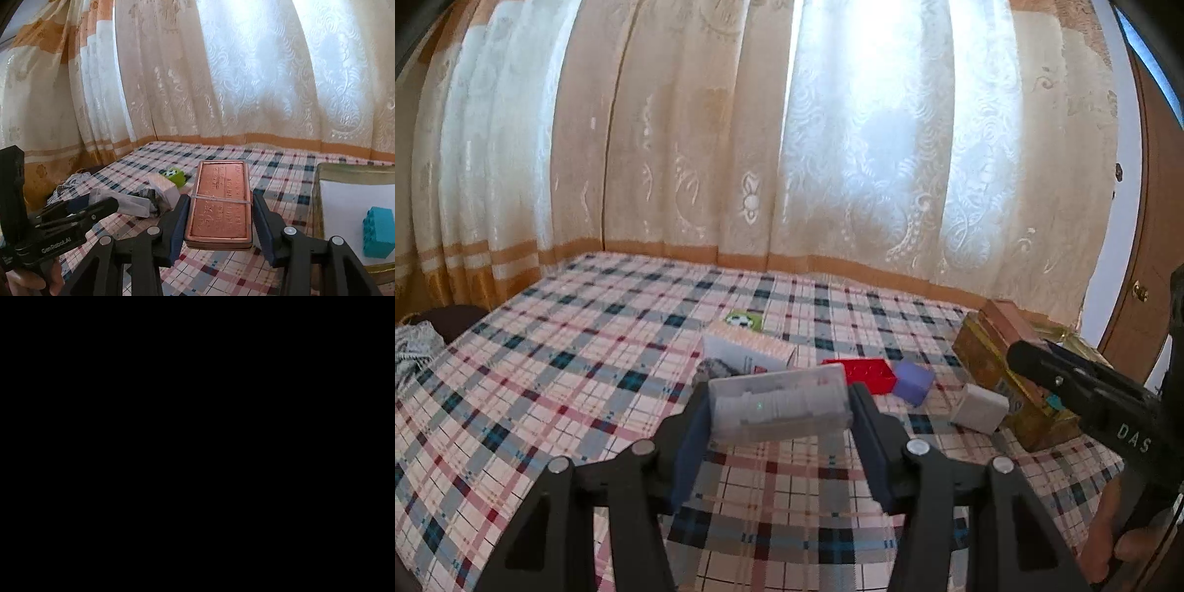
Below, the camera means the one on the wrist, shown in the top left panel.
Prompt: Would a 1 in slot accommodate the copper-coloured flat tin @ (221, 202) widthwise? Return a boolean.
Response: False

